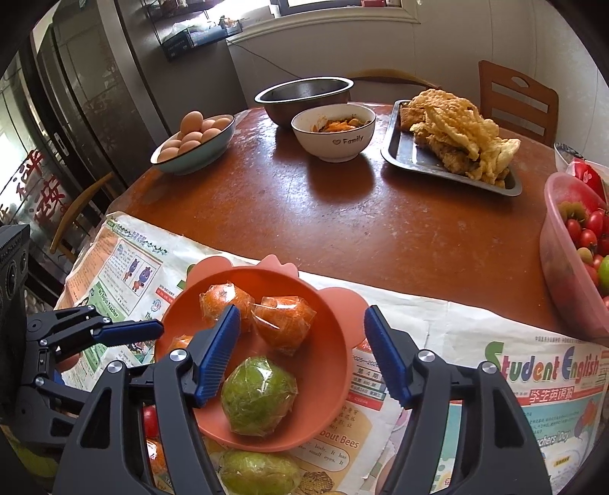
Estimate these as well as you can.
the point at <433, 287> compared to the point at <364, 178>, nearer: The point at <433, 287>.
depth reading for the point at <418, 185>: 0.250 m.
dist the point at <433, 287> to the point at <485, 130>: 0.231 m.
